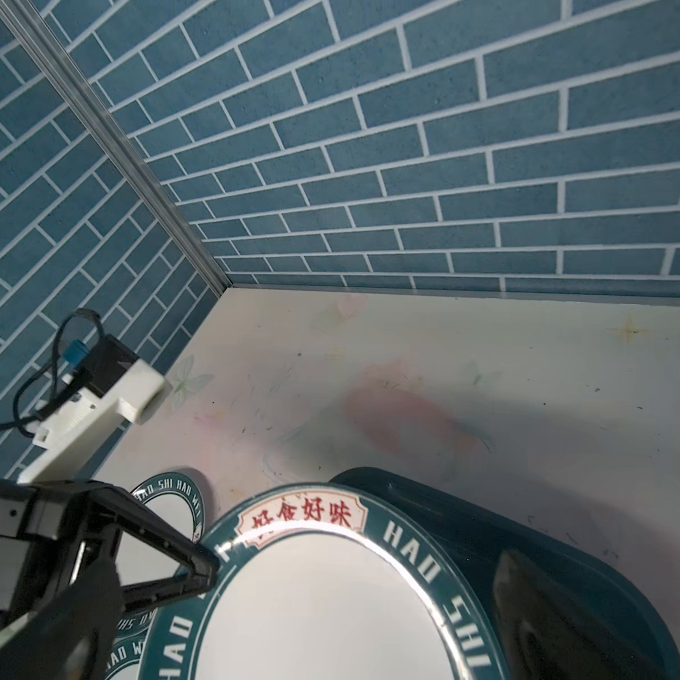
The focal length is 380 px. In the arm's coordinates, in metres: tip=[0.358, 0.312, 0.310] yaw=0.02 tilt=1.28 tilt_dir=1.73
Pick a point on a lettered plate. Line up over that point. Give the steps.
Lettered plate: at (339, 596)
Going straight down, the gripper lands at: (414, 660)
Error right in the image ≈ -0.032 m
Error up in the image ≈ 0.027 m
Image right, in the arm's axes = (cos(yaw), sin(yaw)) = (cos(0.02), sin(0.02)) = (1.000, 0.020)
Image up, in the arm's axes = (-sin(yaw), cos(yaw)) = (-0.020, 1.000)
Move = error right × image right + error up × image up = -0.032 × (1.000, 0.020) + 0.027 × (-0.020, 1.000) = (-0.033, 0.026) m
New position = tip + move = (0.358, 0.312) + (-0.033, 0.026) = (0.325, 0.338) m
Distance to move = √((-0.033)² + 0.026²) = 0.042 m
Lined up to begin with (within 0.02 m)? 0.042 ≥ 0.02, so no
